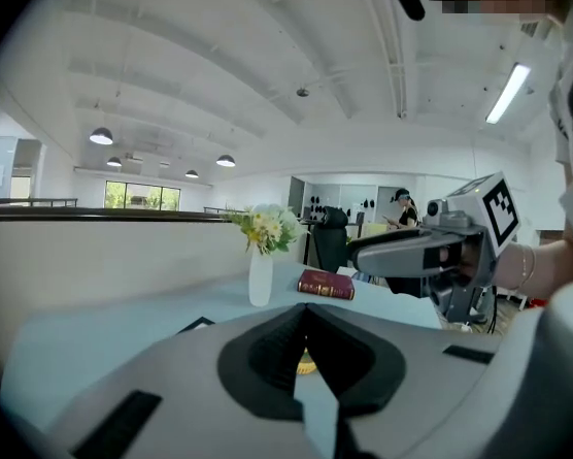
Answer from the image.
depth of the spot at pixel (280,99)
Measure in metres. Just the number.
2.91

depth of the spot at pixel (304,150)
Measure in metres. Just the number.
3.62

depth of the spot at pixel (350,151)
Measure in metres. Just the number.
2.93

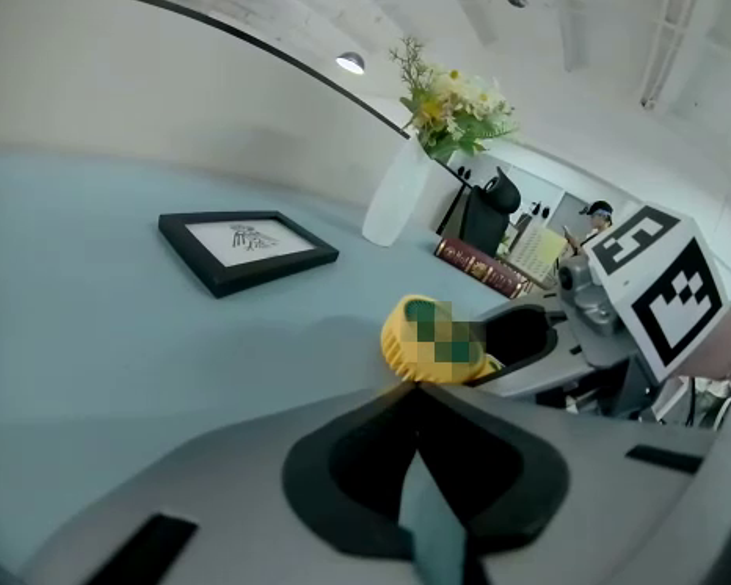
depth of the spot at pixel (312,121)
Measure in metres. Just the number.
0.43

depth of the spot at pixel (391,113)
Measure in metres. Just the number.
3.62

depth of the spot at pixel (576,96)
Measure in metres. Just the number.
1.63

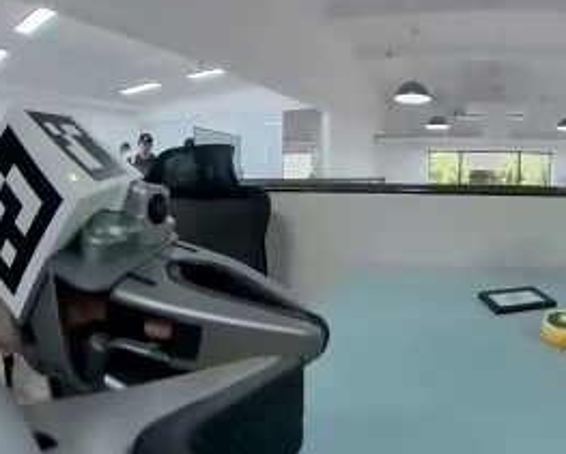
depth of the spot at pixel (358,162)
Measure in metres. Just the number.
6.07

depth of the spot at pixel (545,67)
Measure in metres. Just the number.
3.84

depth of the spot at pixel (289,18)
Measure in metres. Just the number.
4.17

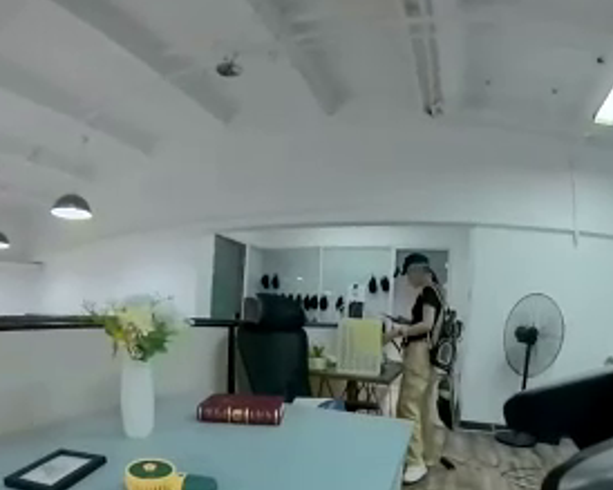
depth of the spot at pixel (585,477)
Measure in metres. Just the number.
0.06

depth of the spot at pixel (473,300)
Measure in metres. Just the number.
3.01

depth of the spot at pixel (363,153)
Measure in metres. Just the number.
3.79

